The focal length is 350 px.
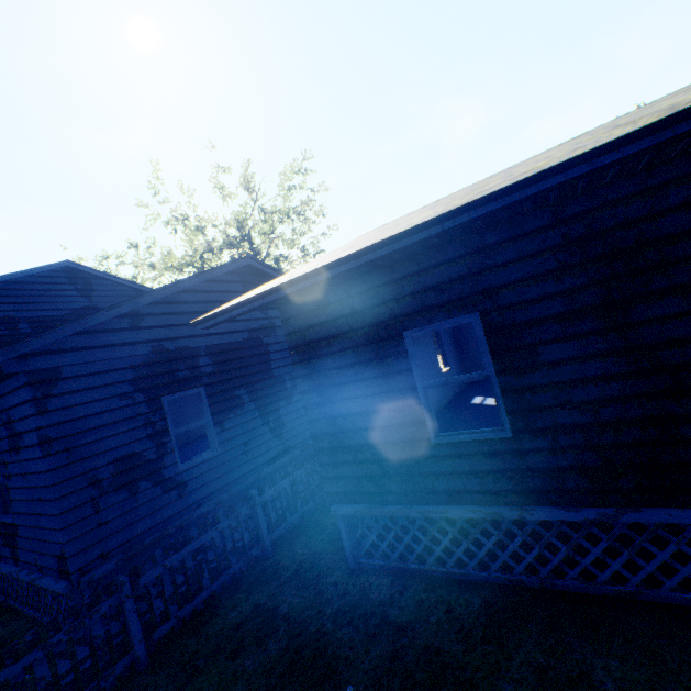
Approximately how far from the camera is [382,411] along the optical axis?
5.21m

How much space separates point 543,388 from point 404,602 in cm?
343

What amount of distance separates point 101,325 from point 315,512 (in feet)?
20.0

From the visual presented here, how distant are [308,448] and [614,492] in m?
8.23

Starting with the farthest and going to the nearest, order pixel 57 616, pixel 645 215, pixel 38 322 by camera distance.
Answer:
pixel 38 322 > pixel 57 616 > pixel 645 215

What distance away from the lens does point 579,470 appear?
13.2 ft

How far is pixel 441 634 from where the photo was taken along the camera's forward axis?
4.16 m

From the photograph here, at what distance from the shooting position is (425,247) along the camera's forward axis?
4356 millimetres

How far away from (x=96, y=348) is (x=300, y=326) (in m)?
3.98

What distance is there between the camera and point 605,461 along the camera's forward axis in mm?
3880

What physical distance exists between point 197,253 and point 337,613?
35263 millimetres

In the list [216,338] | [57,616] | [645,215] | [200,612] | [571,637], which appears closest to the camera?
[645,215]

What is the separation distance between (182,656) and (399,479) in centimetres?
385

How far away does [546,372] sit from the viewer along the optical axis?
4.07 meters

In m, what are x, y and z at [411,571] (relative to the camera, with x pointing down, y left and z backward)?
(3.44, -1.00, -5.37)

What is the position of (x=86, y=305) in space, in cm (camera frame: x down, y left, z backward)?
(-177, 1154, -1564)

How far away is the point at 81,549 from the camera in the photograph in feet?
18.8

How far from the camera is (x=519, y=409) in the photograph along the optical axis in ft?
14.0

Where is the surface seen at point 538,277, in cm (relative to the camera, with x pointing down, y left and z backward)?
(-78, -220, -399)

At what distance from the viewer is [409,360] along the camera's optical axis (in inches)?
193

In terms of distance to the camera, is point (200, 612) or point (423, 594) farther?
point (200, 612)

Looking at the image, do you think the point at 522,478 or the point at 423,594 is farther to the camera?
the point at 423,594

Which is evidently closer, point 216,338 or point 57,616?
point 57,616
